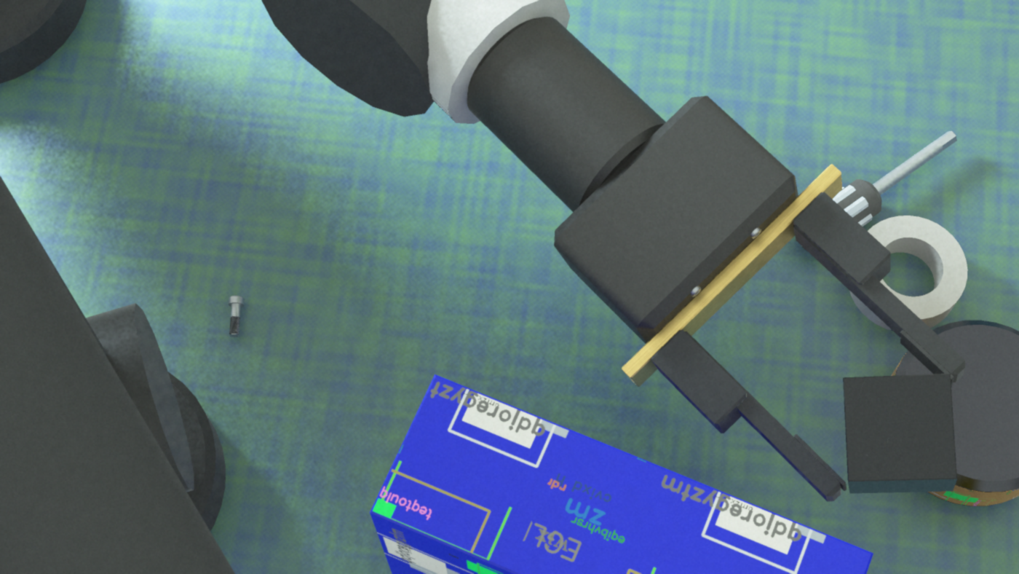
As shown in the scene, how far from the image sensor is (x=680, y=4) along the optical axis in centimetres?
88.4

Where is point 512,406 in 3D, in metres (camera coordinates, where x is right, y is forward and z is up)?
(0.001, 0.590, -0.044)

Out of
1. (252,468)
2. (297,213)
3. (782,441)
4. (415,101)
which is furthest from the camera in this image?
(297,213)

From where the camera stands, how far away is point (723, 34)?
0.877 m

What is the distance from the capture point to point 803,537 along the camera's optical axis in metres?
0.571

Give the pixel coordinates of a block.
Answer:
(899,433)

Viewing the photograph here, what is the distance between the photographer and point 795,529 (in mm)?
572

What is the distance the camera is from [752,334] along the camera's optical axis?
812mm

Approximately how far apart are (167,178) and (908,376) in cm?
40.9

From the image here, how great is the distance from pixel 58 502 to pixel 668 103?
1.788 feet

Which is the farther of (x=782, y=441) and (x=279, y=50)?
(x=279, y=50)

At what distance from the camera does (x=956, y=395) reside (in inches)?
30.03

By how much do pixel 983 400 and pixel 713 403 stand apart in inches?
7.07

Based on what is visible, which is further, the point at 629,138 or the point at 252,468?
the point at 252,468

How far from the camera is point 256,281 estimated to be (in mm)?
826

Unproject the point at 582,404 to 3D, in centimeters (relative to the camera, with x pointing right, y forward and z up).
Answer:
(3.6, 79.9, -5.8)

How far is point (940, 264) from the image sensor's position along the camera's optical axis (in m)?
0.808

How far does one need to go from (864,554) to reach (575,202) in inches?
7.84
